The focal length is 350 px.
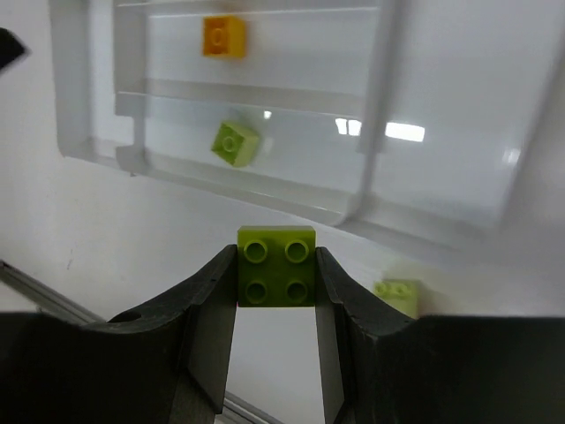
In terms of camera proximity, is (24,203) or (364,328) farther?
(24,203)

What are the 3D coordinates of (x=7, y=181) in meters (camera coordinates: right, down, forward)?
(-0.476, -0.047, 0.577)

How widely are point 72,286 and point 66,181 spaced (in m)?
0.168

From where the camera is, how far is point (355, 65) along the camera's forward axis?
10.35 inches

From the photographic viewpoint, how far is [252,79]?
308 mm

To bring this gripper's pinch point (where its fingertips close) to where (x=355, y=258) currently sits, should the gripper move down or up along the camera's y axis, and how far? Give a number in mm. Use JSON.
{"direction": "down", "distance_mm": 23}

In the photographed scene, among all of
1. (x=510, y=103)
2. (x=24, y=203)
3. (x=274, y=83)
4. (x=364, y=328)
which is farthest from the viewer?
(x=24, y=203)

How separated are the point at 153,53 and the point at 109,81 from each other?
8.2 centimetres

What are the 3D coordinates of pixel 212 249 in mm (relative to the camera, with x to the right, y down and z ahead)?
(-84, 43, 375)

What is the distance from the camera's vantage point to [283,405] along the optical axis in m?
0.369

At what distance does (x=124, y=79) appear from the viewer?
35.3cm

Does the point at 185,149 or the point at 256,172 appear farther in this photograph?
the point at 185,149

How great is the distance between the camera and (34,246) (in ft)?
1.874

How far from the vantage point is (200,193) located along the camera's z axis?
367 millimetres

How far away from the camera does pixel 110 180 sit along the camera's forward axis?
0.439 m

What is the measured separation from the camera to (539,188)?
8.79 inches

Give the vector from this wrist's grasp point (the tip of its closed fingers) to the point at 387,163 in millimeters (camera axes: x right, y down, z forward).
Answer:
(80, -54, 117)

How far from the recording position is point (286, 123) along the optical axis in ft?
0.985

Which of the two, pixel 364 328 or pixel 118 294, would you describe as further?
pixel 118 294

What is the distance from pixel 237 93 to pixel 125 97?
0.129 metres

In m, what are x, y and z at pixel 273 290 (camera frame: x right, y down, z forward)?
(-0.007, 0.032, 0.137)

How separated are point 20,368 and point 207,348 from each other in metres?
0.060

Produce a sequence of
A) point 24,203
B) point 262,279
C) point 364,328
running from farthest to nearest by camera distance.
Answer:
point 24,203, point 262,279, point 364,328

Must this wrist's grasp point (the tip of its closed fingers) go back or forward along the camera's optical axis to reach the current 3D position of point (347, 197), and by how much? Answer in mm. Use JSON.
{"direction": "forward", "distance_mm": 136}

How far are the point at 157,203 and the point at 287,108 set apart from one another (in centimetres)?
20.2

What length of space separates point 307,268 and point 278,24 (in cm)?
23.3

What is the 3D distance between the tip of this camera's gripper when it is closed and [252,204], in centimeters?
19.1
